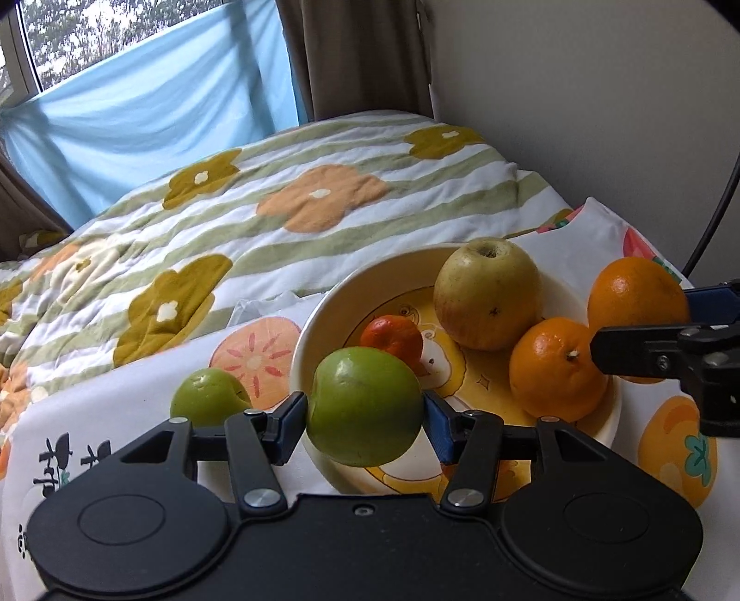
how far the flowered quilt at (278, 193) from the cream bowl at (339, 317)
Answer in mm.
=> 646 mm
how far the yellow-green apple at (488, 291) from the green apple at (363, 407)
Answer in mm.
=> 107 mm
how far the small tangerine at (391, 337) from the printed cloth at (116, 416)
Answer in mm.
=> 241 mm
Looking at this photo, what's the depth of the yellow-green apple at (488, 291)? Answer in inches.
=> 7.4 in
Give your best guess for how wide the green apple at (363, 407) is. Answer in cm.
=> 4.5 cm
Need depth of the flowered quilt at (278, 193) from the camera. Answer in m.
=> 0.774 m
